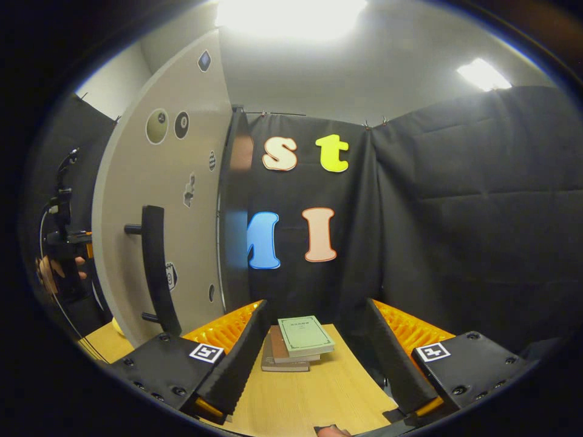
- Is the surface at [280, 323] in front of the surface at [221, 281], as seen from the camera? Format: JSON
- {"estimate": false}
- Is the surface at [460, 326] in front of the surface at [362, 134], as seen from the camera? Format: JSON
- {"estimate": true}
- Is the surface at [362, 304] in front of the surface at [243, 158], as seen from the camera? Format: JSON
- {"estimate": false}
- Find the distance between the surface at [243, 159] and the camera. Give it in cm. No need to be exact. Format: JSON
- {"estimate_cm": 59}
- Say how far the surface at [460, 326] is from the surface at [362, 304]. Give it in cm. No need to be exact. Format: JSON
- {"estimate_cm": 50}
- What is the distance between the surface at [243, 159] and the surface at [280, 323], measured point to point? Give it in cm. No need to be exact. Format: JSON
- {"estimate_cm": 69}
